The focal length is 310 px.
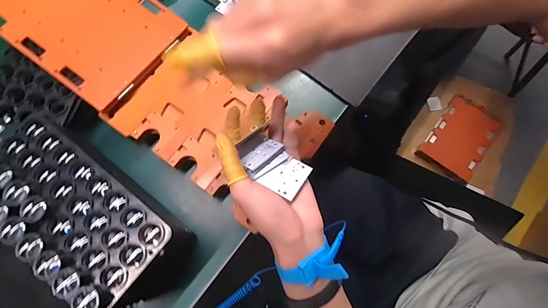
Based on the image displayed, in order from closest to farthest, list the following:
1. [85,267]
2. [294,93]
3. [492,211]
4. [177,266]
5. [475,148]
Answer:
[85,267] < [177,266] < [294,93] < [492,211] < [475,148]

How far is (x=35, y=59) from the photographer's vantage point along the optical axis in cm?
37.4

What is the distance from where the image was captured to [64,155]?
0.311 metres

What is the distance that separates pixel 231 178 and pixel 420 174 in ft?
2.598

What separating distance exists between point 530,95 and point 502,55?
40.6 centimetres

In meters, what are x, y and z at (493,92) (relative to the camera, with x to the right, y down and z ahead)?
(0.745, -0.208, 1.057)

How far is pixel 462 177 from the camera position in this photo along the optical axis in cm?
95.5

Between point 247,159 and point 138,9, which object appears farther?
point 138,9

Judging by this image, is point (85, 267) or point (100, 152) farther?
point (100, 152)

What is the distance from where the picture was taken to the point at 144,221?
292 millimetres

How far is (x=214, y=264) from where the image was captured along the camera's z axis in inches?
15.52

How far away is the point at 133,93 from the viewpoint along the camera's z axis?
1.302 ft

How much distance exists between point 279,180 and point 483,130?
36.41 inches

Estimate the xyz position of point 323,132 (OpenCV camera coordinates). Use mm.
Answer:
(63, -28, 394)

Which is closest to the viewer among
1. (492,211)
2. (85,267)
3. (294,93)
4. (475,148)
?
(85,267)

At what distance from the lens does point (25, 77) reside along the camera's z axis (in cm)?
37.5

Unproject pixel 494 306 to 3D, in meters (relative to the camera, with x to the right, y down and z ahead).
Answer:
(0.234, 0.162, 0.331)

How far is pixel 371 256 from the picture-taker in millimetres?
517

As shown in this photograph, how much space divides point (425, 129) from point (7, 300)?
3.499 ft

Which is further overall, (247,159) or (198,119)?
(198,119)

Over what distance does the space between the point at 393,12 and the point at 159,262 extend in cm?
37.3

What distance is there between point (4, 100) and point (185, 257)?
28.1 cm

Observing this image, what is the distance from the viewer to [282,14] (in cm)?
22.9
